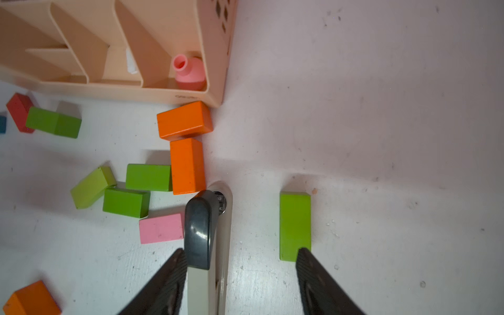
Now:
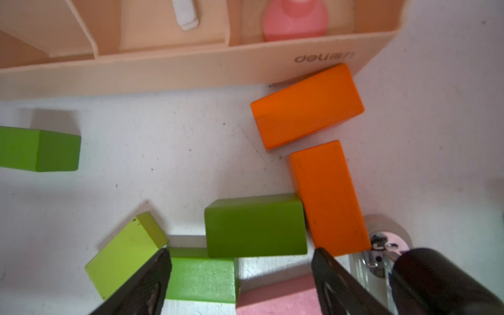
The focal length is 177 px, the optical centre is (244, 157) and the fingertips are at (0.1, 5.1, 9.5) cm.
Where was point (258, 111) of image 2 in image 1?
[159, 118]
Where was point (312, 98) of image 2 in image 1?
[182, 116]
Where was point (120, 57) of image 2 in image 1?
[97, 85]
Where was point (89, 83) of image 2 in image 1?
[87, 93]
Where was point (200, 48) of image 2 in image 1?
[129, 86]
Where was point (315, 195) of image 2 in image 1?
[176, 164]
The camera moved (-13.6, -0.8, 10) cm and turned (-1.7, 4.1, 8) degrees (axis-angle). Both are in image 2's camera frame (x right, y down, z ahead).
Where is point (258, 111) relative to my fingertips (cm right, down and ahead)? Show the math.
Match in image 1: (159, 118)
Lens distortion: small
With the camera's turn undone = (159, 118) rotated by (1.7, -4.1, -8) degrees = (137, 125)
Shift in x = 137 - 258 = -121 px
Pixels from centre = 137 - 244 = -107 px
Depth = (focal length * move right - pixels from centre * move ahead) / shift = (177 * (-13.6) - (-107) * 10) / (-121) = (-2407.2 - (-1070)) / (-121) = -1337.2 / (-121) = 11.1 cm
Right of the camera ≈ 0.9 cm
Down from the camera ≈ -2.7 cm
Offset = (right, down, depth) - fingertips = (0.9, -2.7, 11.1) - (0.1, 5.1, 9.5) = (0.8, -7.8, 1.6) cm
Between the fingers? no
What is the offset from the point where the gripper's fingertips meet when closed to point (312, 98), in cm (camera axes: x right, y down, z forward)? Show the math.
Match in image 1: (182, 116)
Lens distortion: small
With the camera's turn undone = (182, 116) rotated by (1.7, -4.1, -8) degrees = (161, 119)
Shift in x = 161 - 312 = -151 px
Pixels from centre = 161 - 244 = -83 px
Depth = (focal length * move right - pixels from centre * move ahead) / shift = (177 * (-13.6) - (-83) * 10) / (-151) = (-2407.2 - (-830)) / (-151) = -1577.2 / (-151) = 10.4 cm
Right of the camera ≈ 4.0 cm
Down from the camera ≈ -3.2 cm
Offset = (right, down, depth) - fingertips = (4.0, -3.2, 10.4) - (0.1, 5.1, 9.5) = (3.9, -8.3, 0.9) cm
Between the fingers? no
